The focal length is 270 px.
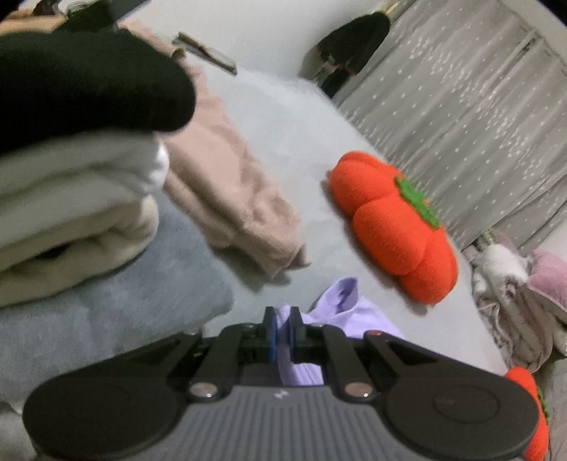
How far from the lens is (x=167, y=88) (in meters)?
0.07

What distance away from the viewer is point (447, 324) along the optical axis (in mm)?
513

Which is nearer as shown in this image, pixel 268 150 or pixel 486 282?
pixel 268 150

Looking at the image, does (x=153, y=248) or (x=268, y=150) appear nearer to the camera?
(x=153, y=248)

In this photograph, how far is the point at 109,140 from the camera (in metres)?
0.07

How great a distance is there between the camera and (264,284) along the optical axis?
0.26 meters

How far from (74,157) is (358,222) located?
413 millimetres

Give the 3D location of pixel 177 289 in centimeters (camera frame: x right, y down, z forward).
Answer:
(-5.9, 2.3, 13.9)

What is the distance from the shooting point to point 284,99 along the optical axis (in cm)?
81.3

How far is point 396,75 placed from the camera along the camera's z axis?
1846mm

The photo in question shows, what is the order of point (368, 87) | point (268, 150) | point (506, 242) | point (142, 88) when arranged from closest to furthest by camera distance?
1. point (142, 88)
2. point (268, 150)
3. point (506, 242)
4. point (368, 87)

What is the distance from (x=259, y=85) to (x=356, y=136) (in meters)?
0.59

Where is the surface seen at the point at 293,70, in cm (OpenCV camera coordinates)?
(11.6, -168.1, 208.7)

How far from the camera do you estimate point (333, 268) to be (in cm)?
35.3

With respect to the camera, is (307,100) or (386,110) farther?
(386,110)

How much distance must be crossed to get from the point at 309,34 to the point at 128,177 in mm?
2408

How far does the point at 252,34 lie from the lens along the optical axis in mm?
1409

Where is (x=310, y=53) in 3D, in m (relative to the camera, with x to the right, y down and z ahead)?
(0.262, -1.794, 1.932)

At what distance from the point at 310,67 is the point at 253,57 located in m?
0.75

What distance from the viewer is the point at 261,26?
1370mm

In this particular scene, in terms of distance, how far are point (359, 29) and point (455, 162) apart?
1439 mm

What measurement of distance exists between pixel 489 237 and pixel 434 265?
196.6 centimetres

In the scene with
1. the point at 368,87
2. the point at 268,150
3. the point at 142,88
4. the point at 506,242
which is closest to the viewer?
the point at 142,88
